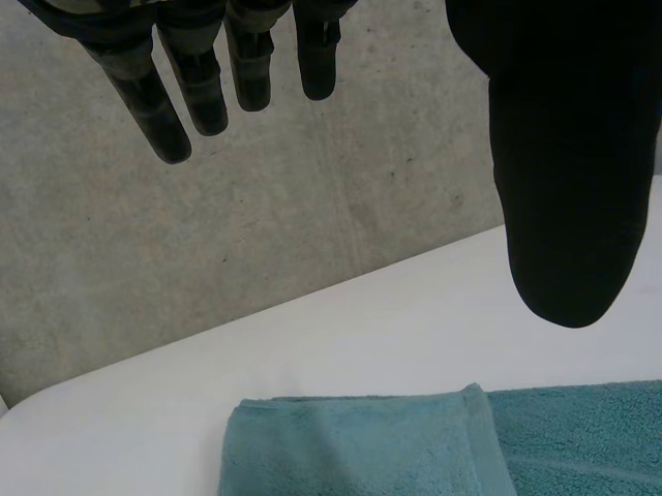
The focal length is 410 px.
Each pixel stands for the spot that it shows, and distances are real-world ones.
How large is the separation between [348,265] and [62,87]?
485 millimetres

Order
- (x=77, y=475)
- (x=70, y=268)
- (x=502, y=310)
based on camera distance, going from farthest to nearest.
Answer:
(x=70, y=268) > (x=502, y=310) > (x=77, y=475)

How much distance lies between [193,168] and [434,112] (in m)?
0.41

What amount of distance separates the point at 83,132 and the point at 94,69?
0.09m

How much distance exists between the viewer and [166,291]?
0.62 metres

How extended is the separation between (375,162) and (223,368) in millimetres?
399

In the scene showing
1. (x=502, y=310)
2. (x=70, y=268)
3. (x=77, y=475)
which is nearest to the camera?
(x=77, y=475)

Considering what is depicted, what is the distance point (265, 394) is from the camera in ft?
1.46

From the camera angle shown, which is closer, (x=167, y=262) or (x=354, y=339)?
(x=354, y=339)

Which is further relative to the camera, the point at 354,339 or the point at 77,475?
the point at 354,339

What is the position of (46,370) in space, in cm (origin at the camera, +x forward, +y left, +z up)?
(59.9, 42.6, -17.8)

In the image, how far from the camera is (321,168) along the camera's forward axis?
25.78 inches

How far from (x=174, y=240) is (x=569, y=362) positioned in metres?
0.53

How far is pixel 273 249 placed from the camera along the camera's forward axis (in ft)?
2.16

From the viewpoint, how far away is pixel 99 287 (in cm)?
59.7

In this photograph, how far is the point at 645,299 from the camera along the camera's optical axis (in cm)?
41.4

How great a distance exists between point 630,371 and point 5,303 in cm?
74.6

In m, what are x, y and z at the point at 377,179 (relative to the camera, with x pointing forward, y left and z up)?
(0.685, -0.076, 0.122)

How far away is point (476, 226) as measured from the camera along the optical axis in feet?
2.49

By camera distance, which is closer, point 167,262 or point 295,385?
point 295,385

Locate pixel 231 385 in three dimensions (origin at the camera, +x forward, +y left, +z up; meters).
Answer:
(0.476, 0.118, -0.158)

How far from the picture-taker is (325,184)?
0.66 metres

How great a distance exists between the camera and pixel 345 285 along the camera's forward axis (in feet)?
2.24
